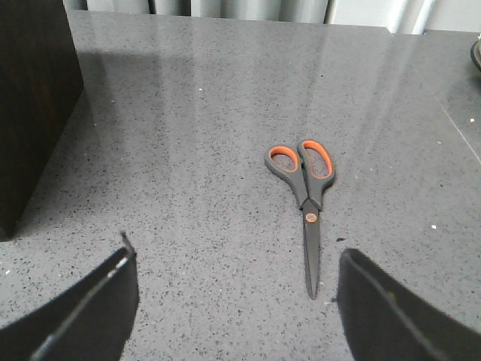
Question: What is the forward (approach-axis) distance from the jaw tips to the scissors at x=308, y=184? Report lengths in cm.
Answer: About 25.5 cm.

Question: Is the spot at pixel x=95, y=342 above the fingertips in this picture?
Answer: No.

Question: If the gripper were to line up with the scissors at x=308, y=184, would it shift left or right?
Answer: Right.

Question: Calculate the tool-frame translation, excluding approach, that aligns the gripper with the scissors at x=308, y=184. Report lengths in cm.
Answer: Right 7.1 cm, down 7.5 cm.

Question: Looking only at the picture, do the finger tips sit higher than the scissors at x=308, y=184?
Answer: No.

